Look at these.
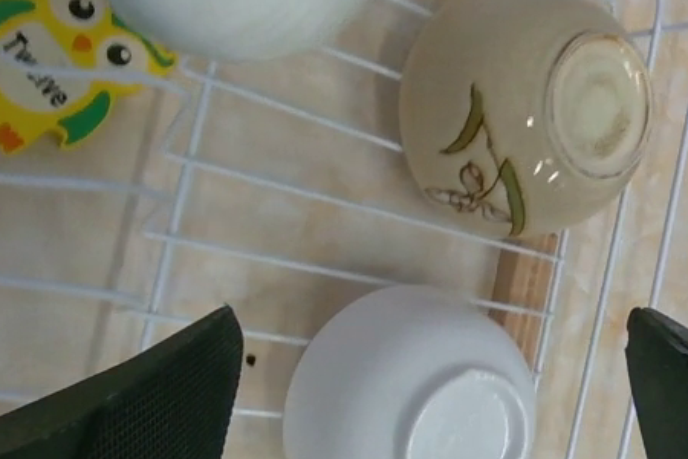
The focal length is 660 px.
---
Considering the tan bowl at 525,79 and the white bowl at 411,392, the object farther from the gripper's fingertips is the tan bowl.
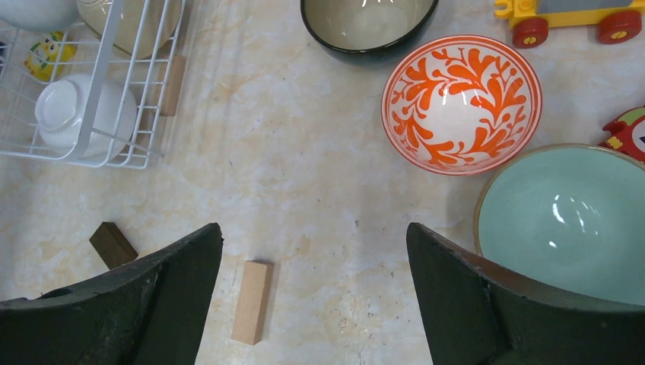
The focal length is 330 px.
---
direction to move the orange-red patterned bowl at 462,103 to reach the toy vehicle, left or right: right
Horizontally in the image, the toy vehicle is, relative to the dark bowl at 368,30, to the right.
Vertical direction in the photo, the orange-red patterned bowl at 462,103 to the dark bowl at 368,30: up.
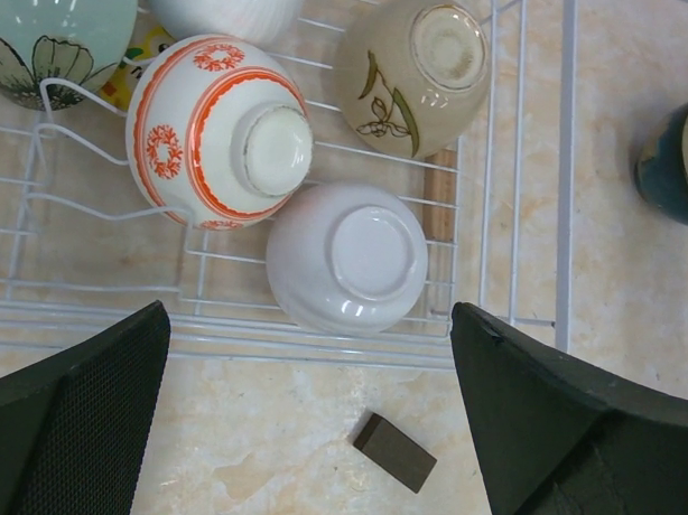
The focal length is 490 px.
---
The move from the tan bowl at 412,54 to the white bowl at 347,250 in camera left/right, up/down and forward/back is 4.3 centimetres to the left, 12.4 centimetres down and 1.8 centimetres back.
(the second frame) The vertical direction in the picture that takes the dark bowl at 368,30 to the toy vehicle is down.
